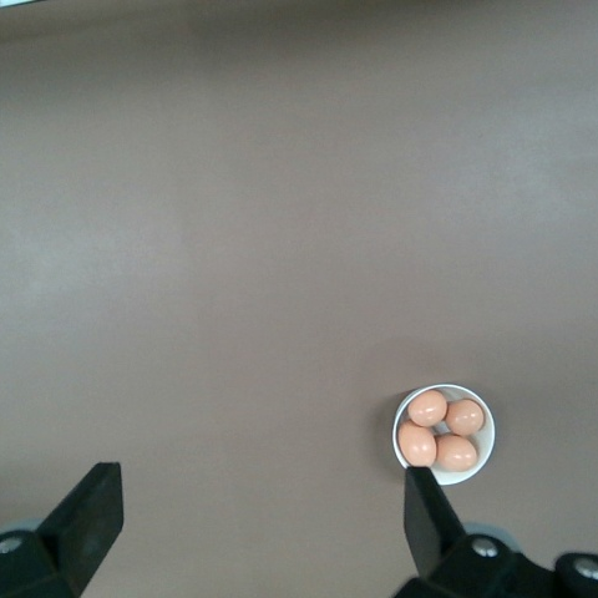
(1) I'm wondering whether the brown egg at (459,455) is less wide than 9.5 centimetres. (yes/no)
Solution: Yes.
